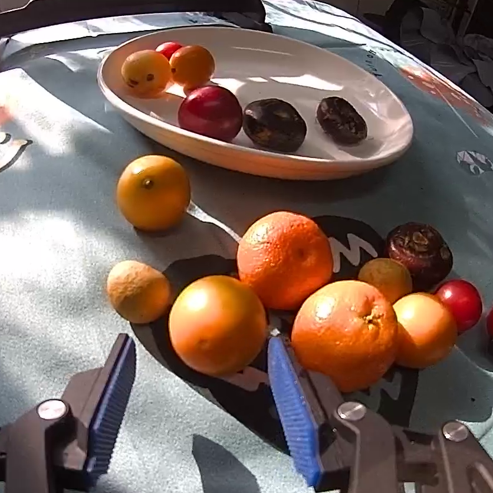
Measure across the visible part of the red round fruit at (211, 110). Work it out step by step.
Real span ~ 3.9 cm
Endpoints: (182, 102), (242, 119)
Span in the image = sqrt((242 - 182)**2 + (119 - 102)**2) = 62 px
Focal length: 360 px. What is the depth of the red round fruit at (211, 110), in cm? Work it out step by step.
Depth = focal length * real span / span in the image = 360 * 3.9 / 62 = 22.6 cm
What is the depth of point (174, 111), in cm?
26.1
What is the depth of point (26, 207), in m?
0.19
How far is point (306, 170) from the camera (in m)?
0.19
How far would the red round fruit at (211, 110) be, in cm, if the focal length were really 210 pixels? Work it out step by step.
Depth = focal length * real span / span in the image = 210 * 3.9 / 62 = 13.2 cm
